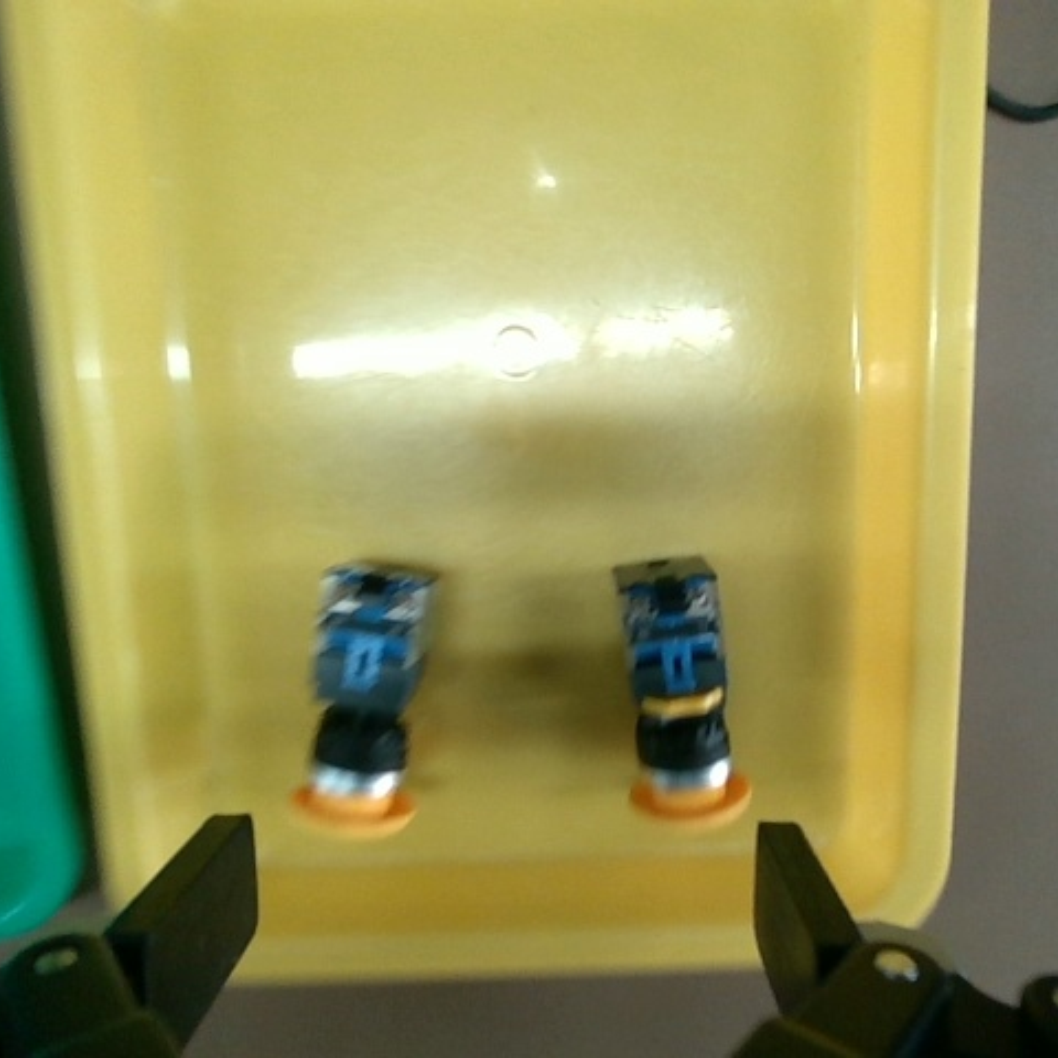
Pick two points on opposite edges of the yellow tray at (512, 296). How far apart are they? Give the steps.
Actual size ≈ 26.5 cm
Edge pixels: (60, 489), (964, 489)
Size in pixels = 964 - 60 = 904 px
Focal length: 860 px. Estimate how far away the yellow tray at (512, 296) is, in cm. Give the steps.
Depth = focal length * actual size / size in pixels = 860 * 26.5 / 904 = 25.2 cm
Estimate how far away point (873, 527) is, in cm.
27.1
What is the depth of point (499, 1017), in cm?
30.4
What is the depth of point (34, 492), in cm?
27.3
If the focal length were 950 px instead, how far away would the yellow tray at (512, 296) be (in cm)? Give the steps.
Depth = focal length * actual size / size in pixels = 950 * 26.5 / 904 = 27.8 cm
